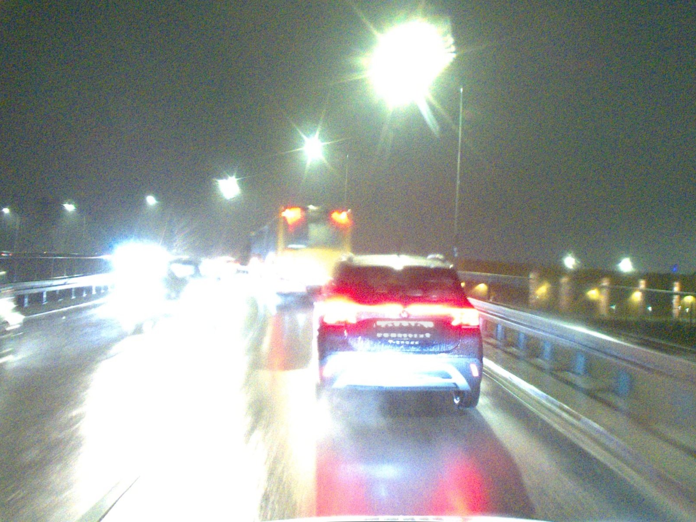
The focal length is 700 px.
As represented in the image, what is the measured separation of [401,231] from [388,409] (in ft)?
4.98

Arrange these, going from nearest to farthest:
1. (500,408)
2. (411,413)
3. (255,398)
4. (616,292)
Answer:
(411,413) → (500,408) → (255,398) → (616,292)

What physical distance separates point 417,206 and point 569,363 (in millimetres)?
4232

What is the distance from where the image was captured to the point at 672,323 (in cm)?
1198

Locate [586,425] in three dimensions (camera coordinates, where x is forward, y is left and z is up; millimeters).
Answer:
(6437, -2216, -1456)

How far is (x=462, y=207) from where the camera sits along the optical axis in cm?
633

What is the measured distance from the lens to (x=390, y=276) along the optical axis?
6380 millimetres

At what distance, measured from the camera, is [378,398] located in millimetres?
6161

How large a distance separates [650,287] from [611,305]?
1.63m

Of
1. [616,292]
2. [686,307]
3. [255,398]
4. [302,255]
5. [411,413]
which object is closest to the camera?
[411,413]

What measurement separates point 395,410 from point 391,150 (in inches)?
87.8

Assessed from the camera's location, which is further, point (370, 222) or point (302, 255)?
point (302, 255)

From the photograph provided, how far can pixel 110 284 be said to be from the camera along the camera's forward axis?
28.0m

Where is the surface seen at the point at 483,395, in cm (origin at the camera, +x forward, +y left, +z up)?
(633, -123, -116)

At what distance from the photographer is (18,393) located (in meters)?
7.94

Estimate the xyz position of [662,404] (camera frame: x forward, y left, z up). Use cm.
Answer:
(696, -318, -138)

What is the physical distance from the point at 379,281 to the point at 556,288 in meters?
12.0

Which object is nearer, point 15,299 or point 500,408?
point 500,408

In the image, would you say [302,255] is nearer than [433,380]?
No

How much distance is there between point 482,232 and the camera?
6.36m

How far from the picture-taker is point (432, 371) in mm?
6269

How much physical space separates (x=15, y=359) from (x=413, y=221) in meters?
6.73

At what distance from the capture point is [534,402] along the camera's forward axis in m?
7.46
